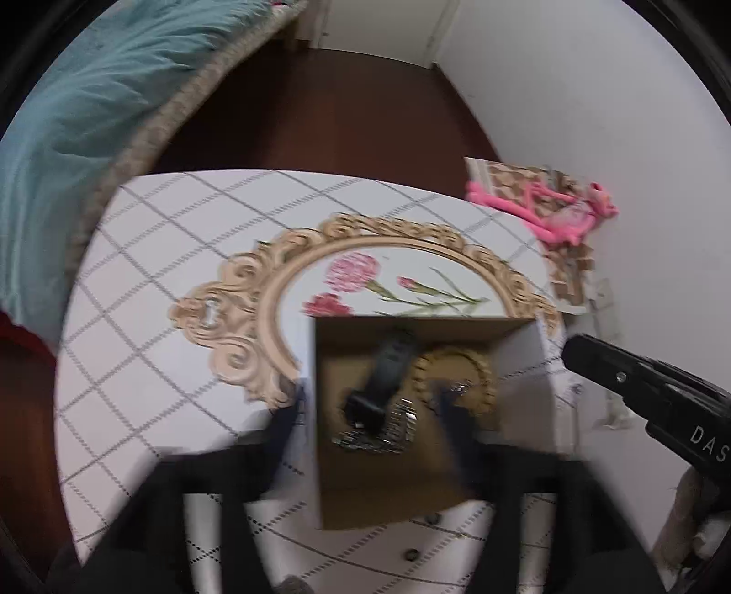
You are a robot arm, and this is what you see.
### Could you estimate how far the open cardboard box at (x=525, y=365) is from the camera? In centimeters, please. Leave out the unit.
20.4

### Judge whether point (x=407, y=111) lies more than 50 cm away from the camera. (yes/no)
yes

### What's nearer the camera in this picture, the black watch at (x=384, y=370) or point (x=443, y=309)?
black watch at (x=384, y=370)

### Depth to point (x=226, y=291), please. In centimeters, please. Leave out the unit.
21.5

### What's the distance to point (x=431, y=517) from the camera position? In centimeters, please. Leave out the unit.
18.6

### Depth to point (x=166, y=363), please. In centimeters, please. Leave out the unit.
18.1

